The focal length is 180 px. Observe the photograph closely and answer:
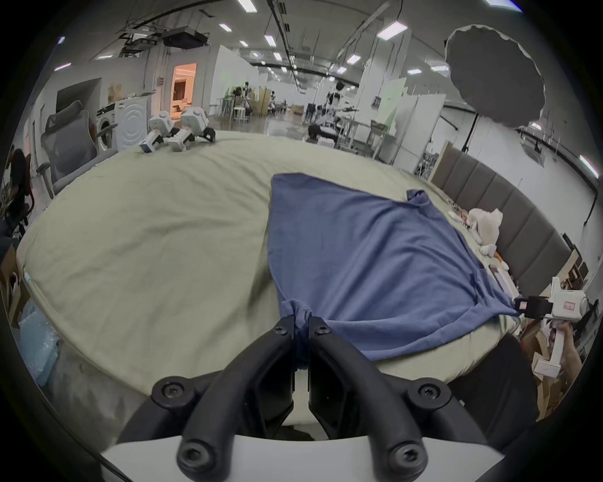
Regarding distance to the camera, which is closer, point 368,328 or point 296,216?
point 368,328

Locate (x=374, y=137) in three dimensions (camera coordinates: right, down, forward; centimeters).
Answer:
(189.7, -271.7, 388.5)

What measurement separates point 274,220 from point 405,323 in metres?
0.252

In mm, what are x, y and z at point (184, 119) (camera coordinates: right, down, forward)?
(-483, -501, 512)

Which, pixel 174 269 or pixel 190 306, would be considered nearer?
pixel 190 306

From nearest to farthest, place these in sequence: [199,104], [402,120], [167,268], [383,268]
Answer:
[167,268], [383,268], [402,120], [199,104]

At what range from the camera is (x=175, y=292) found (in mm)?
170

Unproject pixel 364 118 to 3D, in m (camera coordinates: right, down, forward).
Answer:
(2.024, -3.973, 4.632)

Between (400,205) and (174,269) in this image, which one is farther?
(400,205)

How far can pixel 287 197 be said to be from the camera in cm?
36.8

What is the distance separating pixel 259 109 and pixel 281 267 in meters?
7.999

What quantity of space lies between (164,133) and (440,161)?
1729 mm

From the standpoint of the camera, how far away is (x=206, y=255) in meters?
0.221

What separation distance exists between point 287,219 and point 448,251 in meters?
0.428

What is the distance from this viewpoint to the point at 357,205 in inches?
16.30

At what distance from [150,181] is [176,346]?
1.413ft

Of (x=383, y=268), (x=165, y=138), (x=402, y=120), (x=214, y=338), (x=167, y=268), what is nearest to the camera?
(x=214, y=338)

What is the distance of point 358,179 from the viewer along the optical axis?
0.615m

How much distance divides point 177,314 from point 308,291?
0.511ft

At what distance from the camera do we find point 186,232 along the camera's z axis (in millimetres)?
242

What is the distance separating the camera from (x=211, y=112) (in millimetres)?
4857

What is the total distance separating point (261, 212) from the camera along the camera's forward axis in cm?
32.1

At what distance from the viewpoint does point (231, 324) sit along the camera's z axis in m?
0.164
